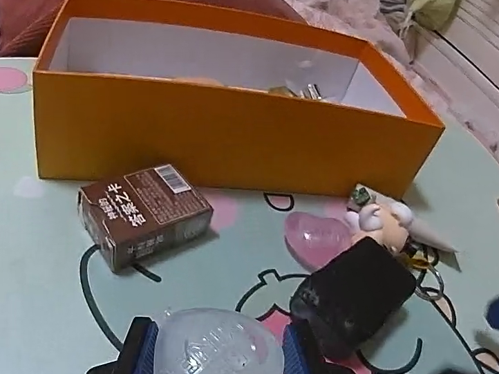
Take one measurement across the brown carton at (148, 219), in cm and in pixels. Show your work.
Actual size ≈ 4.3 cm
Edges: (129, 173), (161, 251)
Apparent size = √((161 − 129)² + (251 − 173)²) = 84 px
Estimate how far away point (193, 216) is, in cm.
20.3
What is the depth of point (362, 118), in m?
0.222
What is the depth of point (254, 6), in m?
0.356
